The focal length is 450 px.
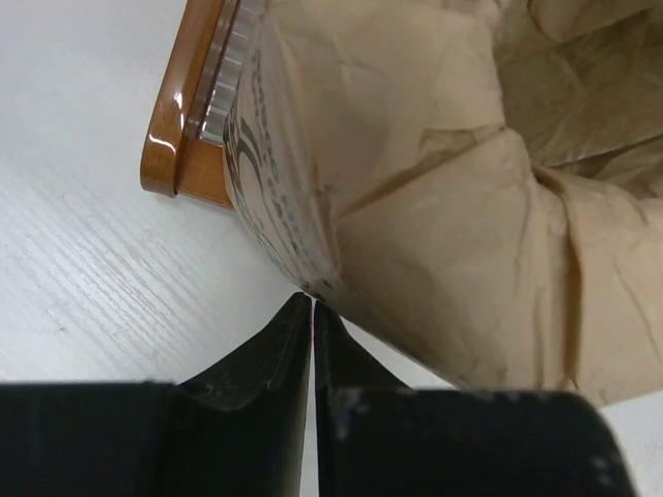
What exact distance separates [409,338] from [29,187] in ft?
0.57

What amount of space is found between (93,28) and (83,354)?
130mm

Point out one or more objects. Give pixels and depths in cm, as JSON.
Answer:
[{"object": "brown-wrapped roll", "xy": [450, 186], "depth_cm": 5.5}]

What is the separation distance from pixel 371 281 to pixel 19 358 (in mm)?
179

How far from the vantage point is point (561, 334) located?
6.1 cm

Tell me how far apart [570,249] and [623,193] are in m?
0.01

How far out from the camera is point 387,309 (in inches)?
2.48

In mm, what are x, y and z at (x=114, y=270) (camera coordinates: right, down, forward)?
(-89, 9, 181)

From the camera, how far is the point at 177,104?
0.15 meters

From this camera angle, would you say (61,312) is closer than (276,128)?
No

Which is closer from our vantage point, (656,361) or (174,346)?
(656,361)

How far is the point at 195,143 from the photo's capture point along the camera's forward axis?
158 millimetres

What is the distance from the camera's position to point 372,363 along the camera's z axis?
8.7 centimetres

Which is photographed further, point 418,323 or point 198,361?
point 198,361

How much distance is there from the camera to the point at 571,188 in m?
0.06

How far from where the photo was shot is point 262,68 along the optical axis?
0.07 metres

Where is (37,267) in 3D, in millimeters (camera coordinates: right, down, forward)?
(-117, 8, 175)

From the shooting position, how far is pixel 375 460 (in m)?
0.03
